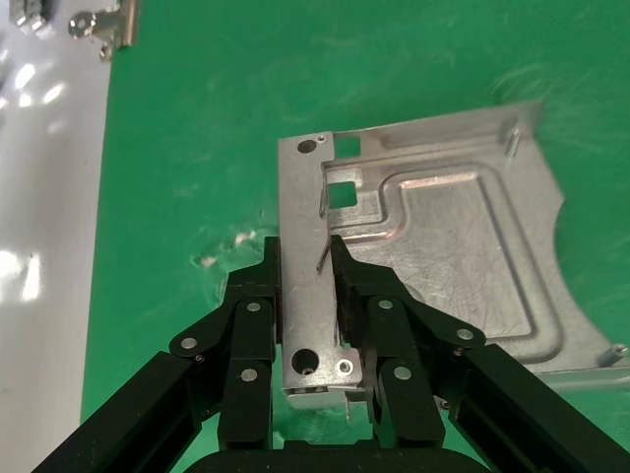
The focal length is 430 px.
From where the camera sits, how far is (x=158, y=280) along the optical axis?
22.9 centimetres

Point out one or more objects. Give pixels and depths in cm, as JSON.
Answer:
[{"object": "plate", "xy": [448, 246], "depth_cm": 18.5}]

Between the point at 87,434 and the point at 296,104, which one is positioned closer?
the point at 87,434

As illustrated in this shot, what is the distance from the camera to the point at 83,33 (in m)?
0.313

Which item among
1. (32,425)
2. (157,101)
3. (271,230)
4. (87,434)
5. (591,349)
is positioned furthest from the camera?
(32,425)

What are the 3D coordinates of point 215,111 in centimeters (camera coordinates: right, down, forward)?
(-6.1, -7.6, 25.6)

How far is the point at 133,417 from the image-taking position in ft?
0.273

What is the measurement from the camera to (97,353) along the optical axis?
0.739 feet

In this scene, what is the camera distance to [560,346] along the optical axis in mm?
162

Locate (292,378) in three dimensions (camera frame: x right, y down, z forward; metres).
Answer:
(-0.007, 0.045, 0.135)

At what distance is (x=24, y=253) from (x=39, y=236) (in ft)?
0.088

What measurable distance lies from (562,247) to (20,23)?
70.0 centimetres

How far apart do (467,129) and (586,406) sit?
0.117 m

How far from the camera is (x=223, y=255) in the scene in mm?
221

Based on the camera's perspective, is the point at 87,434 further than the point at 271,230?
No

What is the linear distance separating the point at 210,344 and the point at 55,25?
62.4 cm

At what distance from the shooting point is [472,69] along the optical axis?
214 mm

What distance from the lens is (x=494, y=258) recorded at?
0.179 meters
